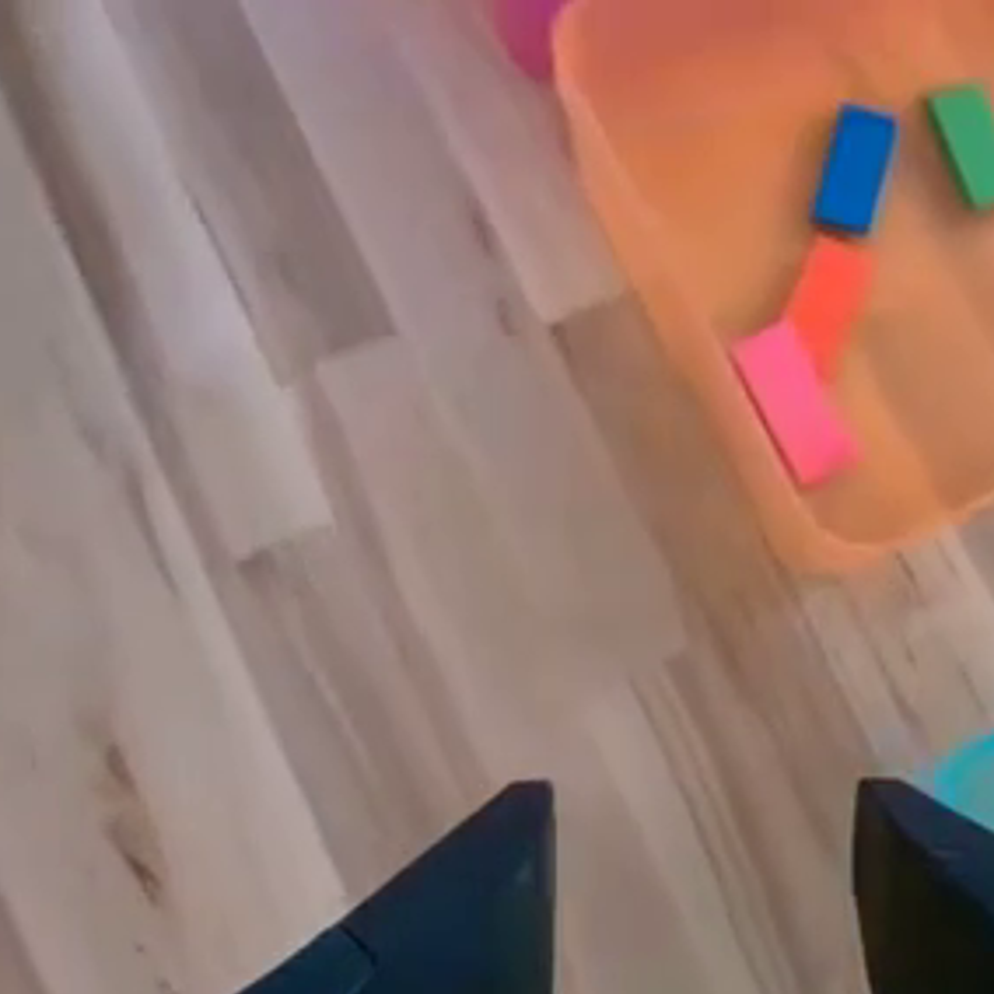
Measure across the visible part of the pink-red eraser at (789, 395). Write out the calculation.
Real span ≈ 5.0 cm
Edge pixels: (760, 335), (828, 473)
Span in the image = √((828 - 760)² + (473 - 335)²) = 154 px
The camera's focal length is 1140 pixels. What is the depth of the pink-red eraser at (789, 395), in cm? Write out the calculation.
Depth = focal length × real span / span in the image = 1140 × 5.0 / 154 = 37.0 cm
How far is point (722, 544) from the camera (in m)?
0.367
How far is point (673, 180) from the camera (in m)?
0.391
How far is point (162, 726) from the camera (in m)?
0.347
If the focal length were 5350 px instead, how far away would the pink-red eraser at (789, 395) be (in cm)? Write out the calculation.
Depth = focal length × real span / span in the image = 5350 × 5.0 / 154 = 173.7 cm
